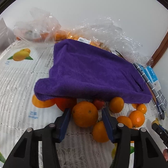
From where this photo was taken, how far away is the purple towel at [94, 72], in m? Depth: 0.218 m.
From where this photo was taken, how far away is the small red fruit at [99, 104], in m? Depth: 0.140 m.
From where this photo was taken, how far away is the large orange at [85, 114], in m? Depth: 0.107 m.
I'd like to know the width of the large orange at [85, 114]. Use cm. About 3.8 cm.
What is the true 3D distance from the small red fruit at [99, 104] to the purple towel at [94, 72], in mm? Somewhere around 107 mm.
